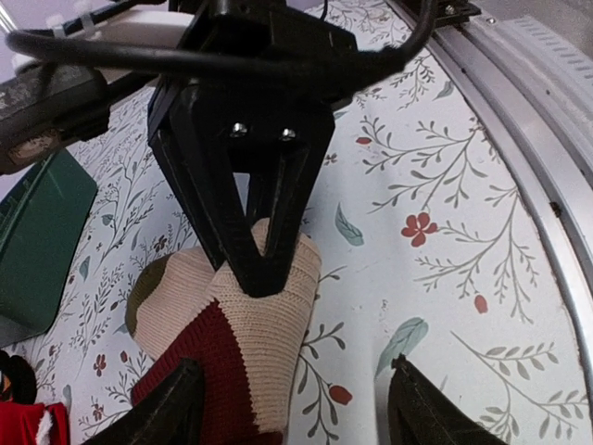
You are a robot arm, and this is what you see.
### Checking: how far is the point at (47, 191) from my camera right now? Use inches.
~10.7 inches

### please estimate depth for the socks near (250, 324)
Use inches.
~4.3 inches

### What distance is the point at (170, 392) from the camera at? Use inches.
~2.8 inches

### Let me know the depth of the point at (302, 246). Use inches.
~5.5 inches

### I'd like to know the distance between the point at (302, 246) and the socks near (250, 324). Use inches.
~1.8 inches

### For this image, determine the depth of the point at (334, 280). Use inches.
~5.9 inches

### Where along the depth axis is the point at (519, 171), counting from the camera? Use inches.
~5.4 inches

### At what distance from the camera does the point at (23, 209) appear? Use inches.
~9.2 inches

